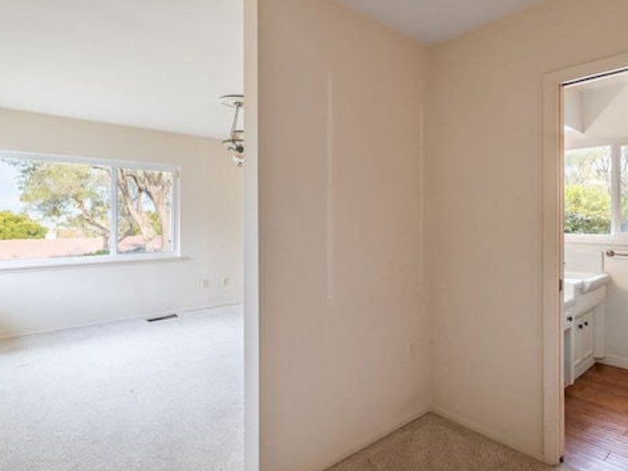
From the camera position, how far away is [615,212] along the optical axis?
3.44 meters

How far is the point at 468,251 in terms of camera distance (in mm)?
2425

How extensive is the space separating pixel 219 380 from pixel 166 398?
464 mm

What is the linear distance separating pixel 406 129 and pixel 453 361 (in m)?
1.59

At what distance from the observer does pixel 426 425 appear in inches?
97.4

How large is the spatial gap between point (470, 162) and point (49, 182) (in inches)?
184

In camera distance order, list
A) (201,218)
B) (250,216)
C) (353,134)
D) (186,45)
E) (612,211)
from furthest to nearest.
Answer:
(201,218)
(612,211)
(186,45)
(353,134)
(250,216)

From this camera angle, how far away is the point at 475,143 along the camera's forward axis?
2.36 m

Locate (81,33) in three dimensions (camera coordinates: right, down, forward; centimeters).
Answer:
(-150, -130, 242)

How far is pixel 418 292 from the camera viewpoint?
8.43 feet

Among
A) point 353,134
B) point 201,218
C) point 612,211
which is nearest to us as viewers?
point 353,134

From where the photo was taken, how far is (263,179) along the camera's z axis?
1790 mm

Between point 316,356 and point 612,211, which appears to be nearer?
point 316,356

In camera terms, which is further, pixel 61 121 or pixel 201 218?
pixel 201 218

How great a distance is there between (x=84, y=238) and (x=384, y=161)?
13.7 feet

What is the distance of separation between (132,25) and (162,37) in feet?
0.66

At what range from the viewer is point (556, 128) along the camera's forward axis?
201 cm

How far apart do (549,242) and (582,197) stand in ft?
7.16

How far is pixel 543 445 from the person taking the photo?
6.83ft

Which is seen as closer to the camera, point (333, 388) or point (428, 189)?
point (333, 388)

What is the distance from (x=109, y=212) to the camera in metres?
4.97

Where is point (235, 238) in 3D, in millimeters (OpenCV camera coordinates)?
(-1227, 34, 5939)

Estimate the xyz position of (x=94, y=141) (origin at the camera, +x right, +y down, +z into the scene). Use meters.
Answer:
(-2.74, -1.19, 4.72)
